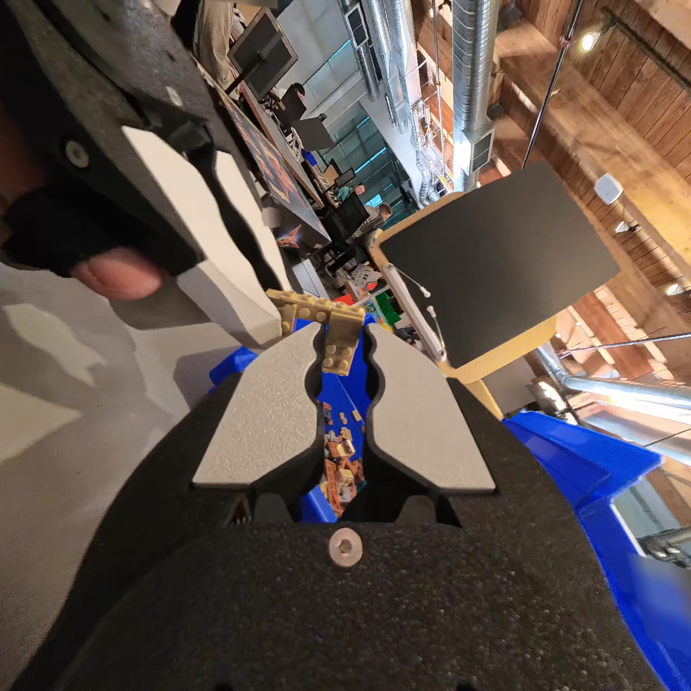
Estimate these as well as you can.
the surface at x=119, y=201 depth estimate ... 8.2cm
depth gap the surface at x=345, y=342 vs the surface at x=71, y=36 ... 6.8cm
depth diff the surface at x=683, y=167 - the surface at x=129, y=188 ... 240.8cm
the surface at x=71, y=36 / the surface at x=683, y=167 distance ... 409.5cm
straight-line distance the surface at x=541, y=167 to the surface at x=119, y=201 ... 79.0cm
